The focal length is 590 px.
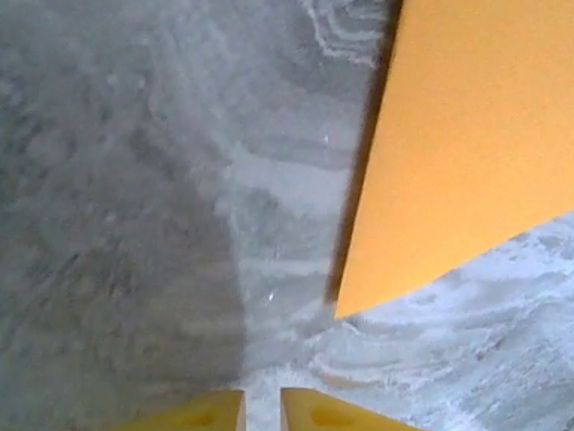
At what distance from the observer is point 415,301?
0.119m

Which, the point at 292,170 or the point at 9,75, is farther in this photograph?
the point at 292,170

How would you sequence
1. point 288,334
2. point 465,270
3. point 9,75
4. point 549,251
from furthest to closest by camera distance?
point 549,251 > point 465,270 > point 288,334 > point 9,75

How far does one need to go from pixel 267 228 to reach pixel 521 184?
6.4 cm

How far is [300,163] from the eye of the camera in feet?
0.257

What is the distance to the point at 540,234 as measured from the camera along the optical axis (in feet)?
0.459

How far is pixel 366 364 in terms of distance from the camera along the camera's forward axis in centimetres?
12.1

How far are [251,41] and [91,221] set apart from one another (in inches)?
1.04

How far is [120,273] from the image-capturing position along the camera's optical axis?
0.227 ft

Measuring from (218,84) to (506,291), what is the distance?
107 mm

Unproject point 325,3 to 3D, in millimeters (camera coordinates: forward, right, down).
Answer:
(67, 4, -25)

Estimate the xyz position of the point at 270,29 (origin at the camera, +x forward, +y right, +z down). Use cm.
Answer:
(6.4, -0.2, -2.1)

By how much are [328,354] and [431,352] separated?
0.128ft

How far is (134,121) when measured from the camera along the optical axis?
6.0 cm

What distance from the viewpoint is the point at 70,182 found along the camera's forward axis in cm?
5.9

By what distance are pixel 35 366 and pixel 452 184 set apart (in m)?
0.073

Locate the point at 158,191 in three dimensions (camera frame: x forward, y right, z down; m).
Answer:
(0.067, -0.015, -0.003)

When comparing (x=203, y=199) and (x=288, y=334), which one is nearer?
(x=203, y=199)

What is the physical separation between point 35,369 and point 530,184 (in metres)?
0.099

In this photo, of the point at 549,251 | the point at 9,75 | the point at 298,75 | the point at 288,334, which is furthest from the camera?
the point at 549,251

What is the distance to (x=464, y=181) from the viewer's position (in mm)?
106

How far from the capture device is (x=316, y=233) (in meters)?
0.089

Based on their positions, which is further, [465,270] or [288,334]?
[465,270]
